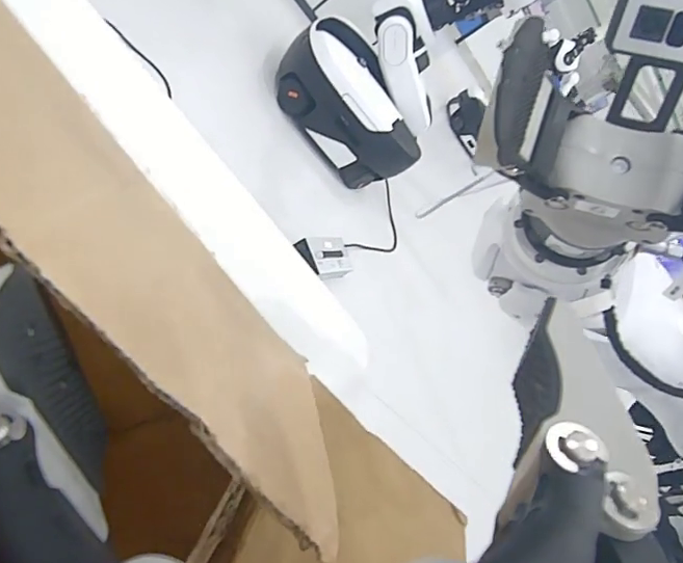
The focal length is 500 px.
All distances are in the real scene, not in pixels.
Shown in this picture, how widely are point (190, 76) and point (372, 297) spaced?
109.5 cm

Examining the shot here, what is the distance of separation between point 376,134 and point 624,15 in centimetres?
179.4

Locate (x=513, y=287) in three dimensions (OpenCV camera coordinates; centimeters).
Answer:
(12.7, 0.4, 38.3)

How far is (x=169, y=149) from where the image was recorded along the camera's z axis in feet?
1.495

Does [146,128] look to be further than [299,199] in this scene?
No

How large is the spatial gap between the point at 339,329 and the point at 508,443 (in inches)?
88.95

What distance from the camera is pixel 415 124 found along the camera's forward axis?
2152mm

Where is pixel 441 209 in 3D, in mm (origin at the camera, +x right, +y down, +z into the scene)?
(654, -478, 3342)

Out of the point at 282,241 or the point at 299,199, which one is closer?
the point at 282,241

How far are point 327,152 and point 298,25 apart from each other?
943mm

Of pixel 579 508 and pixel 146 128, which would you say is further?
pixel 146 128

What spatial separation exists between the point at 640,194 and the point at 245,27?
2.243 metres

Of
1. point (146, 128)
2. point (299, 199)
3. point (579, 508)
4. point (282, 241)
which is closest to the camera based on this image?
point (579, 508)

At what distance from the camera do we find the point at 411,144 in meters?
2.135

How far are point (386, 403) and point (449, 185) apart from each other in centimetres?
230.8

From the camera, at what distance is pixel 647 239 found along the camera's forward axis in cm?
25.8

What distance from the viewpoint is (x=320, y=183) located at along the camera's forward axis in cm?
212.2

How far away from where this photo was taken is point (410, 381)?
2043 millimetres

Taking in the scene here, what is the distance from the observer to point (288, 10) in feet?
8.378

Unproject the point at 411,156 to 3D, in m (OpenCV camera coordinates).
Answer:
(0.293, -0.530, 2.127)

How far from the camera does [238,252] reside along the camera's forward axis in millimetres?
489

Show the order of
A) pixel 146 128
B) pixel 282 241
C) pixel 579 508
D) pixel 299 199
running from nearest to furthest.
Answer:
pixel 579 508, pixel 146 128, pixel 282 241, pixel 299 199

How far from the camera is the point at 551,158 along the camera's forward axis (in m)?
0.233
